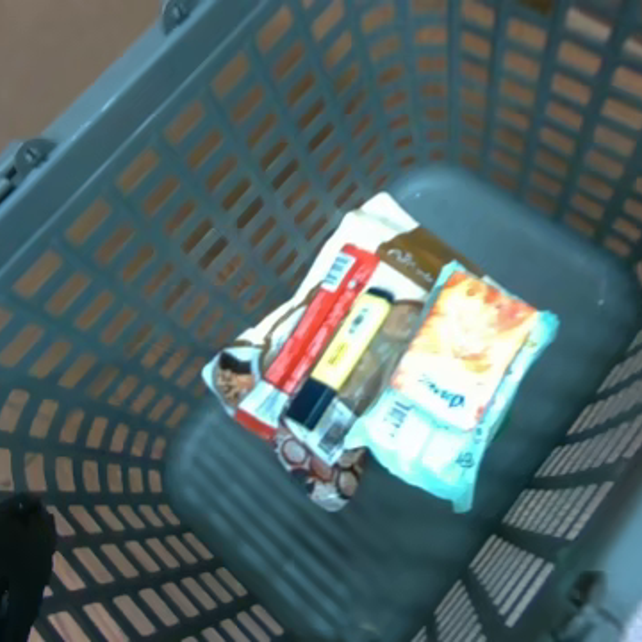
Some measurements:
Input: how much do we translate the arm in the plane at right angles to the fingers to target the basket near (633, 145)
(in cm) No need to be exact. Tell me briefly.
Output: Roughly 17 centimeters right and 1 centimeter up.
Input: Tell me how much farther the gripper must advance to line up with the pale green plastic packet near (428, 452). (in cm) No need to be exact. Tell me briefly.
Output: 19 centimeters along the approach axis.
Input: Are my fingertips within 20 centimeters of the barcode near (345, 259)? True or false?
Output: False.
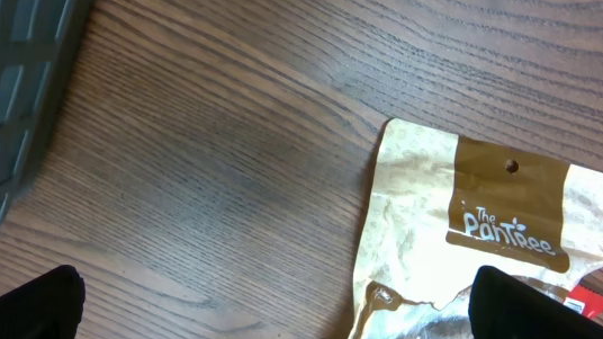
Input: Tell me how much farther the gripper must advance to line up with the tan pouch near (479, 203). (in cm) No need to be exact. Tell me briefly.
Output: 10 centimeters along the approach axis.
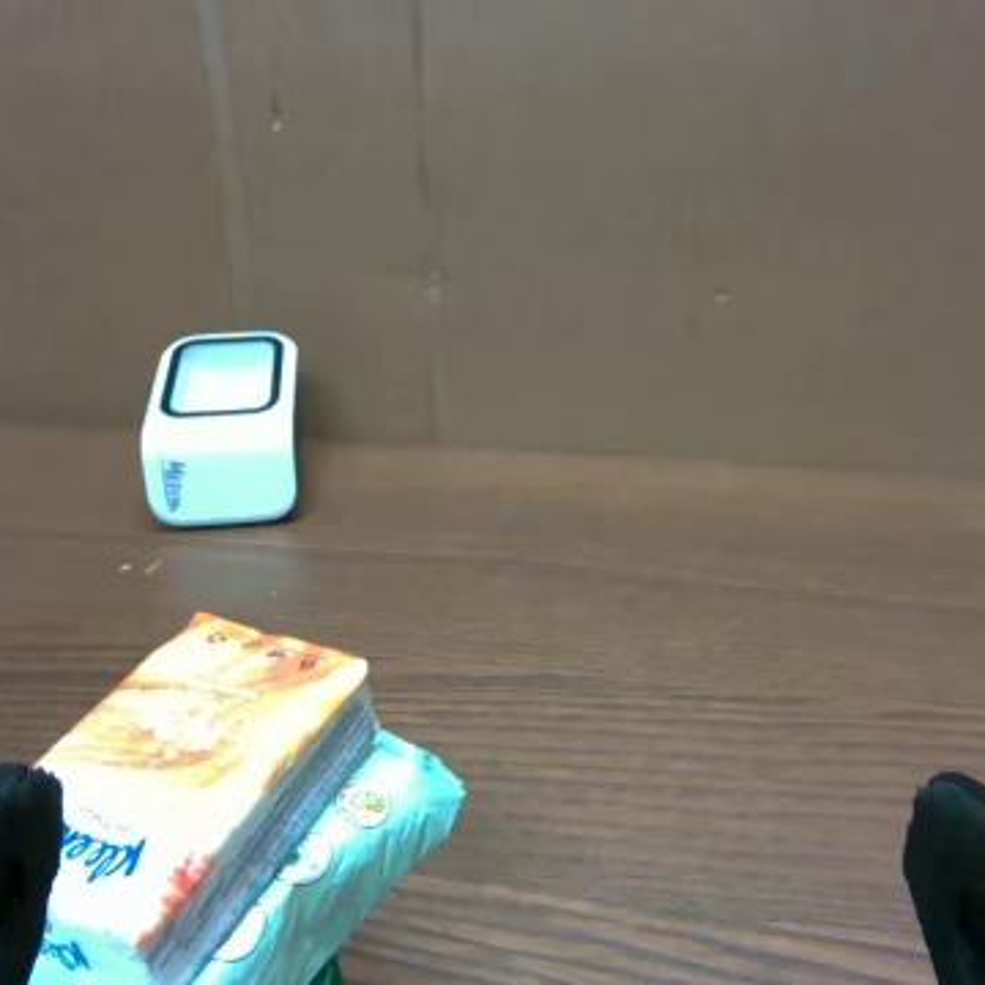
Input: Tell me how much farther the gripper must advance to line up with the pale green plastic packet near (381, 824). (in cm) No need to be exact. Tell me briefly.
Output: 8 centimeters along the approach axis.
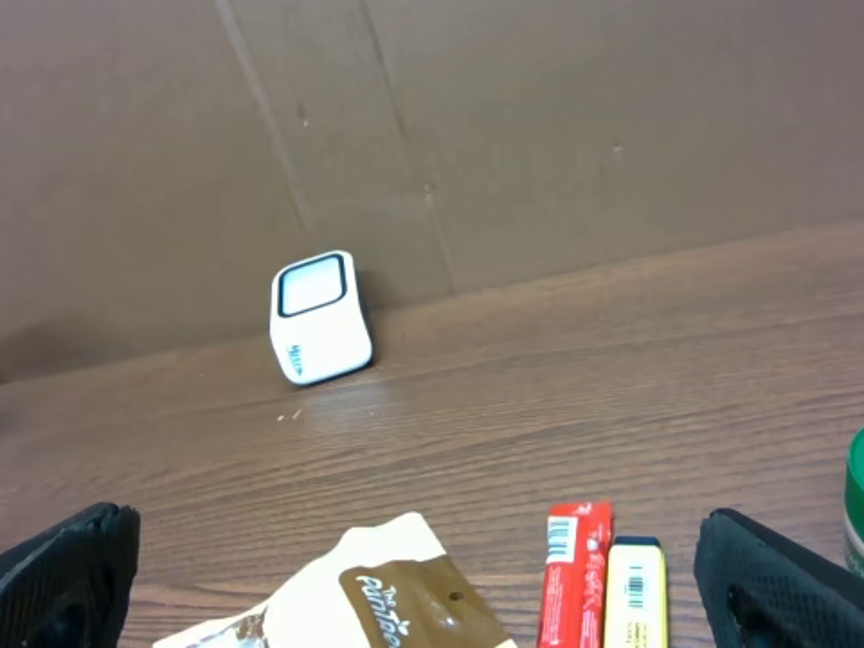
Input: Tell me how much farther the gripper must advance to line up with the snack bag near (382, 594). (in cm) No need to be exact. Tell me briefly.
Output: 13 centimeters along the approach axis.
